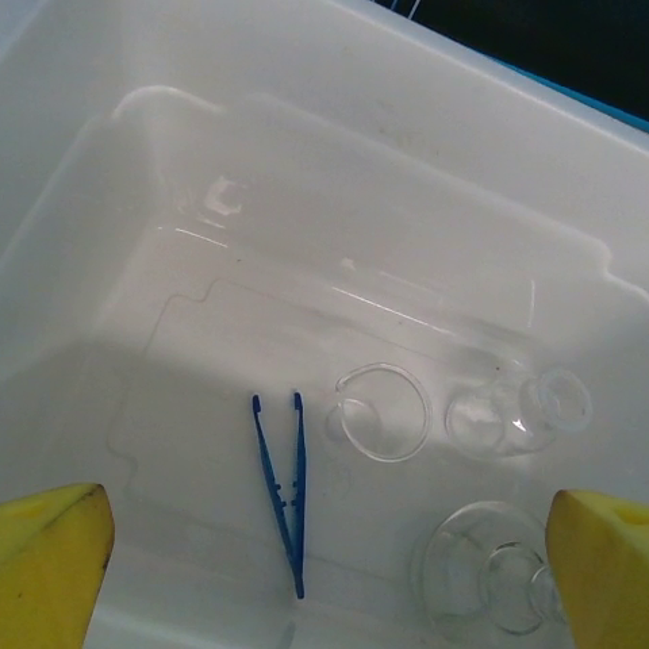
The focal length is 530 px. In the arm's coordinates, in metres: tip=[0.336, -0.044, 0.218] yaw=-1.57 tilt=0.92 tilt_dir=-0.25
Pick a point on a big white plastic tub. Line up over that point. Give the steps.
Big white plastic tub: at (168, 210)
Going straight down, the gripper lands at: (208, 538)
Offset right in the image ~ -0.042 m
Offset up in the image ~ 0.183 m
Image right, in the arm's axes = (cos(yaw), sin(yaw)) = (cos(-1.57), sin(-1.57)) = (0.001, -1.000)
Image up, in the arm's axes = (-sin(yaw), cos(yaw)) = (1.000, 0.001)
Move = offset right * image right + offset up * image up = -0.042 * (0.001, -1.000) + 0.183 * (1.000, 0.001) = (0.183, 0.042) m
New position = tip + move = (0.336, -0.044) + (0.183, 0.042) = (0.519, -0.002) m
Length of the move = sqrt(0.183**2 + 0.042**2) = 0.188 m
Lined up before the move (within 0.02 m)? 0.188 >= 0.02, so no
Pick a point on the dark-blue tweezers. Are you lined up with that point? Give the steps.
Dark-blue tweezers: at (295, 541)
Going straight down, the gripper lands at: (208, 538)
Offset right in the image ~ 0.046 m
Offset up in the image ~ -0.001 m
Image right, in the arm's axes = (cos(yaw), sin(yaw)) = (cos(-1.57), sin(-1.57)) = (0.001, -1.000)
Image up, in the arm's axes = (-sin(yaw), cos(yaw)) = (1.000, 0.001)
Move = offset right * image right + offset up * image up = 0.046 * (0.001, -1.000) + (-0.001) * (1.000, 0.001) = (-0.001, -0.046) m
New position = tip + move = (0.336, -0.044) + (-0.001, -0.046) = (0.335, -0.090) m
Length of the move = sqrt((-0.001)**2 + (-0.046)**2) = 0.046 m
Lined up (within 0.02 m)? 0.046 >= 0.02, so no
